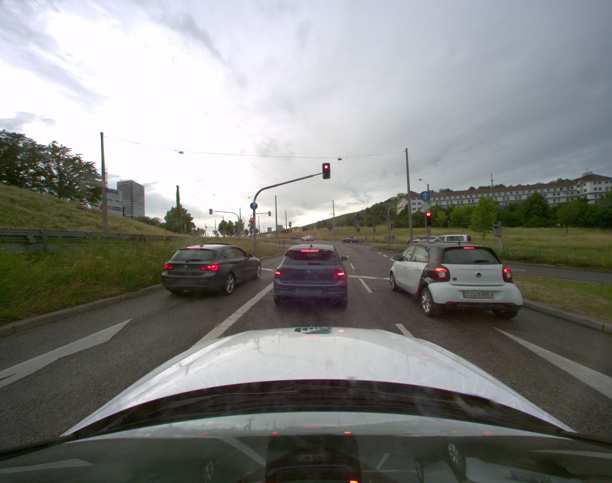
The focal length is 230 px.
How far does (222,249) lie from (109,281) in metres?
3.00

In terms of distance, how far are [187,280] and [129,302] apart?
149 cm

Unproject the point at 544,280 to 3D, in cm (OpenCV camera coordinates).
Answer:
(873, 148, 856)

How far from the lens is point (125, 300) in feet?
19.0

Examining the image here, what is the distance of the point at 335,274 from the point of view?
4959mm

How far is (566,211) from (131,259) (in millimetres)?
65567

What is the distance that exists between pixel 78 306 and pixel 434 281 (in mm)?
7512

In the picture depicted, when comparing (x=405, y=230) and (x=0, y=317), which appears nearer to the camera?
(x=0, y=317)

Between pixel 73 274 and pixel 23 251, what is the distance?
1.55 meters

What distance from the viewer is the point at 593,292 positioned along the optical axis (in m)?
6.65

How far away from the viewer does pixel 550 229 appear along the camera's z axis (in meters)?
55.6

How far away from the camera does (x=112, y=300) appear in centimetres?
555

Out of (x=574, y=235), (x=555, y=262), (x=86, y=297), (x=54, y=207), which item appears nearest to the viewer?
(x=86, y=297)

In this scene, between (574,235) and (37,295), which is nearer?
(37,295)

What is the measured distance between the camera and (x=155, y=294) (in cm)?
659

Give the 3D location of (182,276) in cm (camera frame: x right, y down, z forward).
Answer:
(-329, 91, 588)

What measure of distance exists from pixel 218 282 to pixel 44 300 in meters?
3.25

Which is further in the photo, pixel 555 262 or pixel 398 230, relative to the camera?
pixel 398 230

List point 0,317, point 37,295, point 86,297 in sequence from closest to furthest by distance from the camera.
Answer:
point 0,317, point 37,295, point 86,297

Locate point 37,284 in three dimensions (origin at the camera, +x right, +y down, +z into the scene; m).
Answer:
(-5.59, 0.90, 4.69)

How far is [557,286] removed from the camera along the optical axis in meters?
7.45

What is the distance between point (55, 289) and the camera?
16.2 ft

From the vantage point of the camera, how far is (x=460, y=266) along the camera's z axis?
4440 mm
